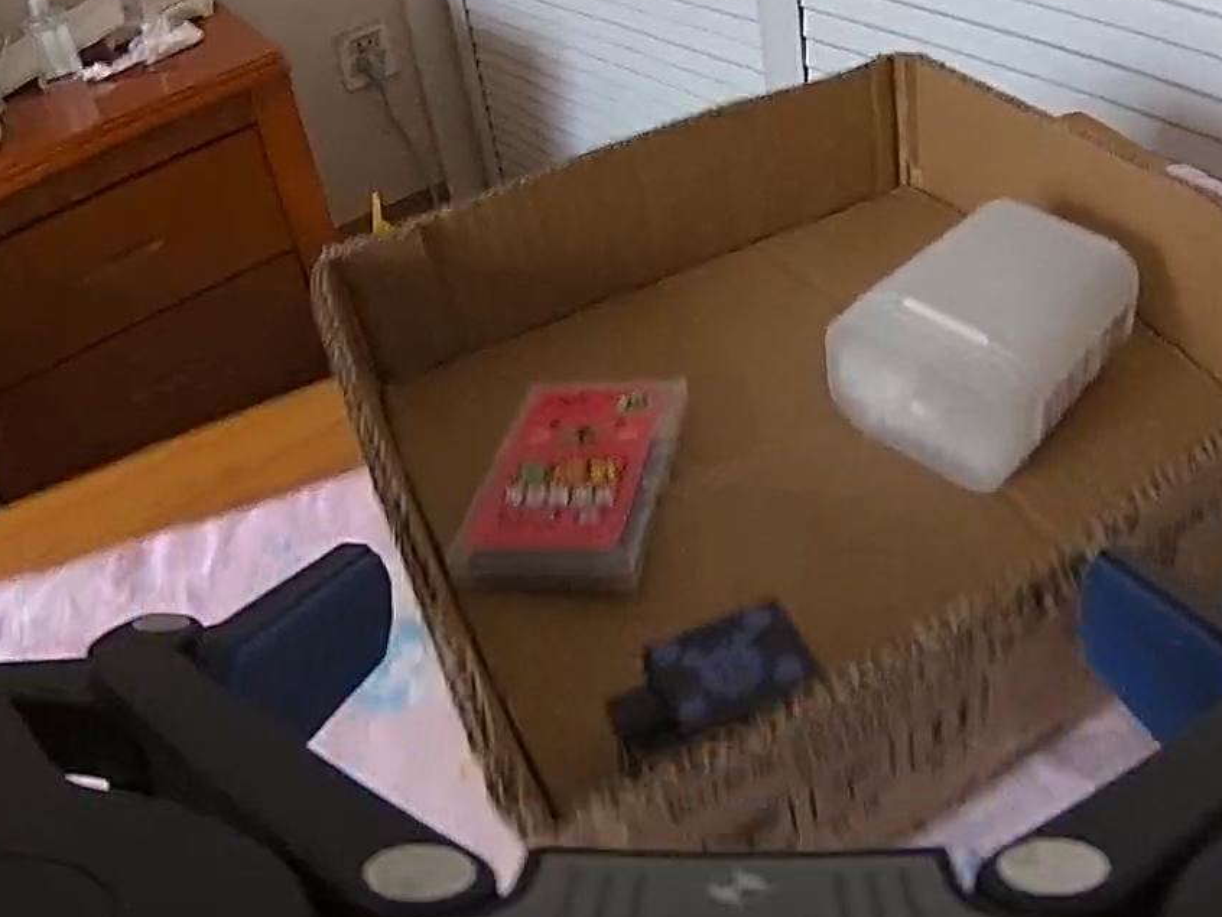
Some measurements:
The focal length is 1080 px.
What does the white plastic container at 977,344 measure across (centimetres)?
6.5 centimetres.
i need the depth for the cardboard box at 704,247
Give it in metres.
0.434 metres.
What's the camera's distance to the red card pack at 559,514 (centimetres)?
29.8 centimetres.
